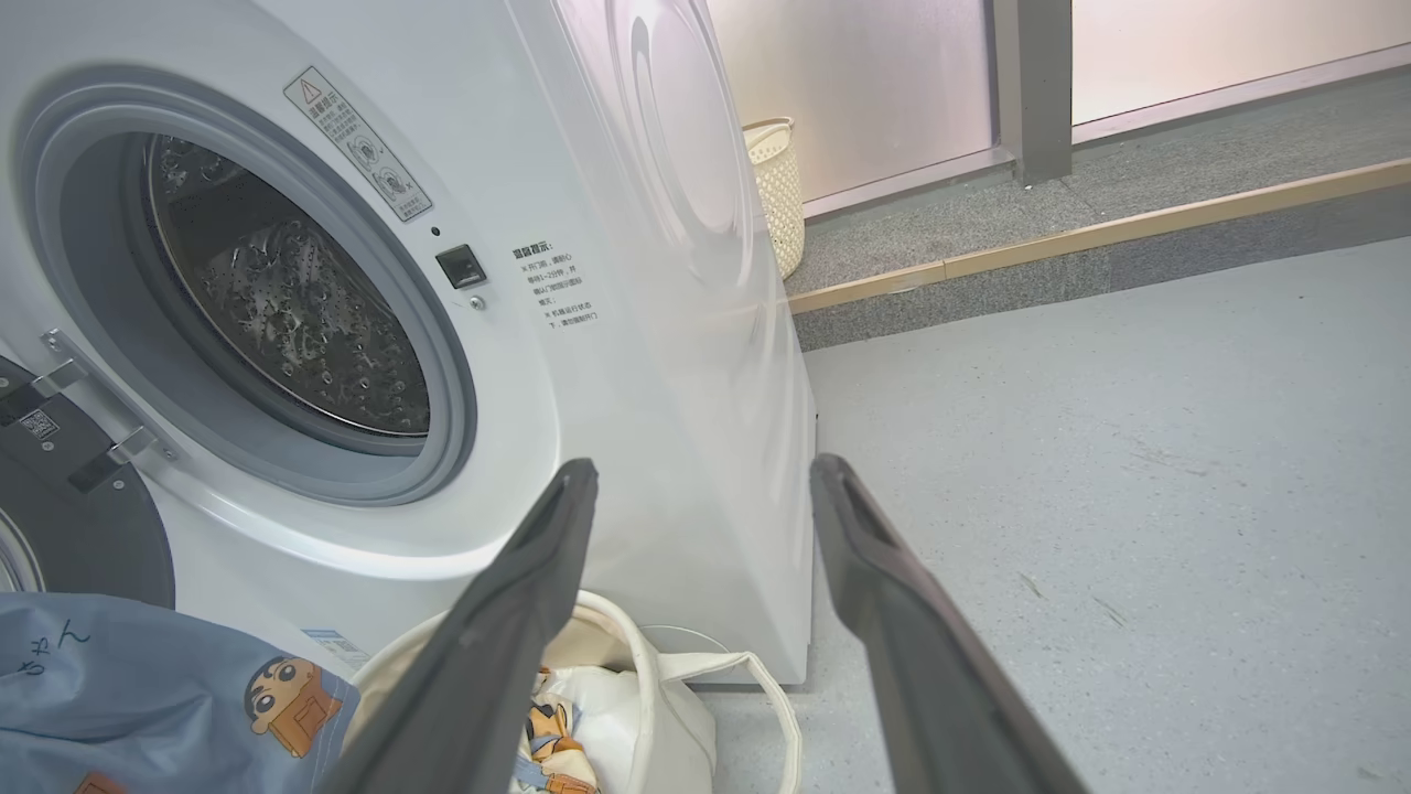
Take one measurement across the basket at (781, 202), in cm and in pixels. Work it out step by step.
Actual size: about 26.2 cm
Edge pixels: (767, 119), (794, 270)
Size in pixels = sqrt((794 - 767)^2 + (270 - 119)^2) = 153 px
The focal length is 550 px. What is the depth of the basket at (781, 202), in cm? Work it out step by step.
Distance = focal length * actual size / size in pixels = 550 * 26.2 / 153 = 94.2 cm
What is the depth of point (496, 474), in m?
0.421
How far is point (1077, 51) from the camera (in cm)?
97.1
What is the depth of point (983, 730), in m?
0.061
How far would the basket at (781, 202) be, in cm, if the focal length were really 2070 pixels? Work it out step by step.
Distance = focal length * actual size / size in pixels = 2070 * 26.2 / 153 = 354.5 cm
